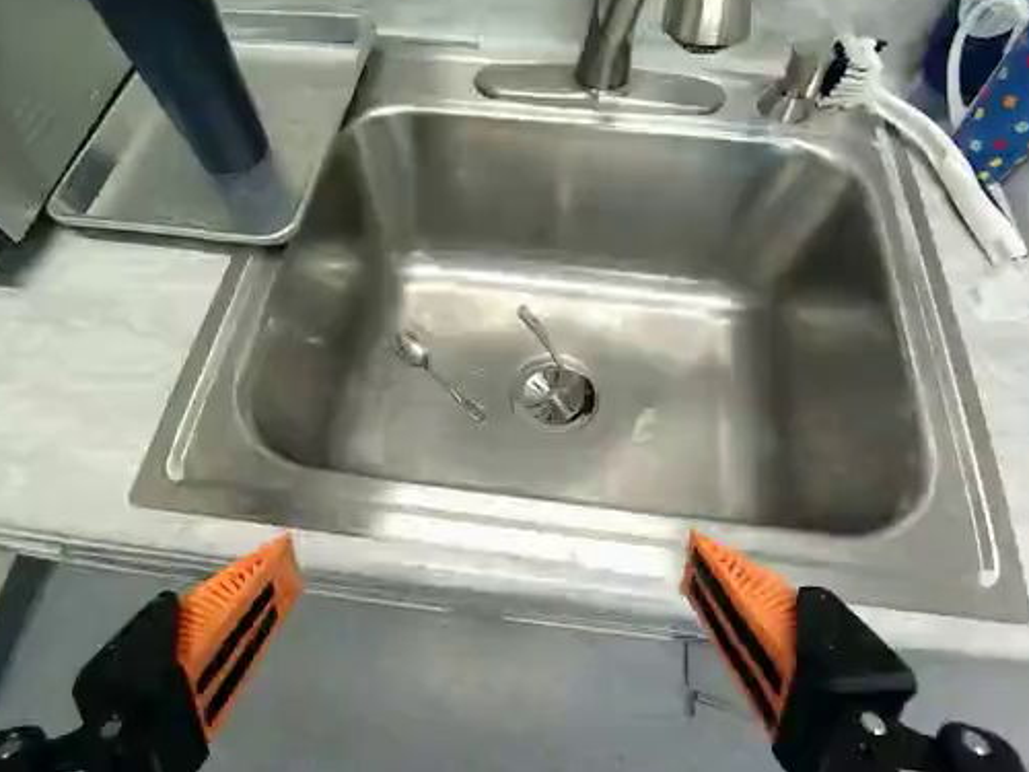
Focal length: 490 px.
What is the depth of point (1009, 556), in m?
0.33
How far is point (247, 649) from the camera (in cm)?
14.7
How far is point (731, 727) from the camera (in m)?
1.05
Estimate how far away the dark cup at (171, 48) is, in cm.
38.9
